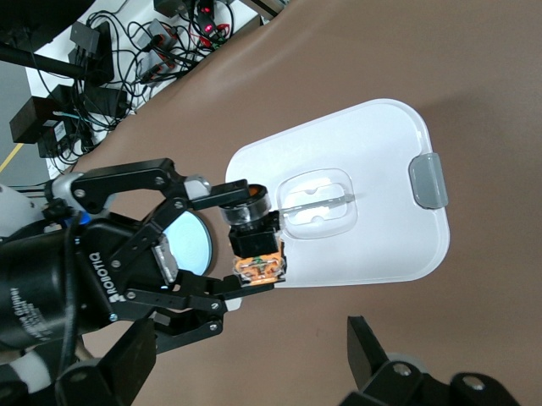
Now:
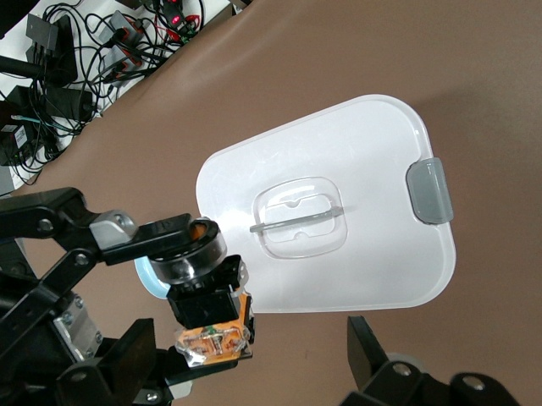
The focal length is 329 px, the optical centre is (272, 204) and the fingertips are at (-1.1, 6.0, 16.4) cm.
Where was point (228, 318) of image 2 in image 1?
[271, 251]
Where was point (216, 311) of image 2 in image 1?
[263, 245]
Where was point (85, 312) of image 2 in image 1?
[169, 247]
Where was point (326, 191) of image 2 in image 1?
[340, 181]
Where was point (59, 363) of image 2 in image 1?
[156, 277]
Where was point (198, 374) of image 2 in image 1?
[247, 292]
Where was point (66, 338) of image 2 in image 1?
[161, 260]
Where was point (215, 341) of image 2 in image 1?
[260, 268]
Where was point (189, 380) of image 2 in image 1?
[240, 297]
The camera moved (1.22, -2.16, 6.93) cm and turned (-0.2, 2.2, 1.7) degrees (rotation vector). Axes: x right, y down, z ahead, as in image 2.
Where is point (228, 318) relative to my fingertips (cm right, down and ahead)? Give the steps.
In image 1: (271, 251)
Lens distortion: small
Without the rotation = (271, 251) rotated by (0.2, -2.2, -1.7) degrees = (260, 250)
Shift in y = 250 - 318 = -68 px
Pixels from centre = 250 - 204 = 46 px
Depth = (focal length * move down - pixels from centre * move ahead) / shift = (329 * (-2.16) - 46 * 6.93) / (-68) = (-710.64 - 318.78) / (-68) = -1029.42 / (-68) = 15.1 cm
Right of the camera = (x - centre x) * depth / focal length = (228 - 272) * 15.1 / 329 = -2.0 cm
Down from the camera = (y - centre y) * depth / focal length = (318 - 204) * 15.1 / 329 = 5.2 cm
Offset = (right, down, depth) - fingertips = (-2.0, 5.2, 15.1) - (-1.1, 6.0, 16.4) = (-0.9, -0.8, -1.3) cm
Would the fingertips close on that exact spot? yes
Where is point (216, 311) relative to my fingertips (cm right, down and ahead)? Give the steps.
In image 1: (263, 245)
Lens distortion: small
Without the rotation = (263, 245) rotated by (0.2, -2.2, -1.7) degrees = (252, 244)
Shift in y = 244 - 311 = -67 px
Pixels from centre = 244 - 204 = 40 px
Depth = (focal length * move down - pixels from centre * move ahead) / shift = (329 * (-2.16) - 40 * 6.93) / (-67) = (-710.64 - 277.2) / (-67) = -987.84 / (-67) = 14.7 cm
Right of the camera = (x - centre x) * depth / focal length = (216 - 272) * 14.7 / 329 = -2.5 cm
Down from the camera = (y - centre y) * depth / focal length = (311 - 204) * 14.7 / 329 = 4.8 cm
Offset = (right, down, depth) - fingertips = (-2.5, 4.8, 14.7) - (-1.1, 6.0, 16.4) = (-1.4, -1.2, -1.7) cm
Would the fingertips close on that exact spot? maybe
